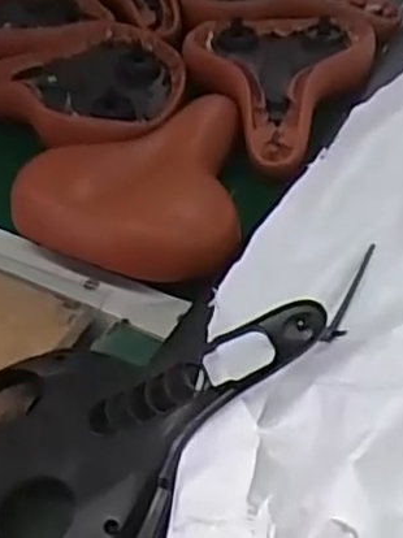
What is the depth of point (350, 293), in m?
0.556
